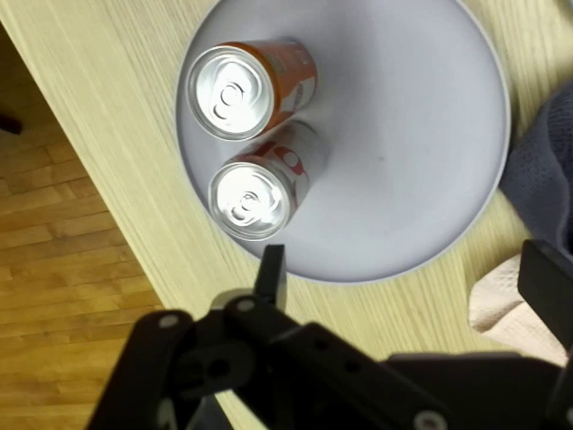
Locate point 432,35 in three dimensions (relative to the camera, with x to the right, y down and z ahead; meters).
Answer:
(0.103, -0.127, 0.300)

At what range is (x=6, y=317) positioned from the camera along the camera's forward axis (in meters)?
1.720

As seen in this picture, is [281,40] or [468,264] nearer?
[281,40]

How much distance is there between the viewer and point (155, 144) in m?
0.403

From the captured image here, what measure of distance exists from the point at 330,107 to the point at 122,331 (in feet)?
4.829

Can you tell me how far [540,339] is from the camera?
362 millimetres

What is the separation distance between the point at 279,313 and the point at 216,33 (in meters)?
0.285

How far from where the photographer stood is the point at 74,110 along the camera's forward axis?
0.410 meters

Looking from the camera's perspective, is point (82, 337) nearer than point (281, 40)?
No

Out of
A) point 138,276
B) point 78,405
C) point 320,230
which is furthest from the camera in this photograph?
point 78,405

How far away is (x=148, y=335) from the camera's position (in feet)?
0.338

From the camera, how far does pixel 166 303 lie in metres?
0.482

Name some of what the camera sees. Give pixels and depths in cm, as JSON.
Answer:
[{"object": "round grey plate", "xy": [400, 132], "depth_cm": 33.6}]

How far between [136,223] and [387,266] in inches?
9.80

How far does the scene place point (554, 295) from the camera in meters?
0.130

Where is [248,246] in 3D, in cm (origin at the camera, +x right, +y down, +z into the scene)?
(-3.4, 2.9, 40.7)

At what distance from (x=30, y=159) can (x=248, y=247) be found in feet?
4.045

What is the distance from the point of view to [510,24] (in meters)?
0.289
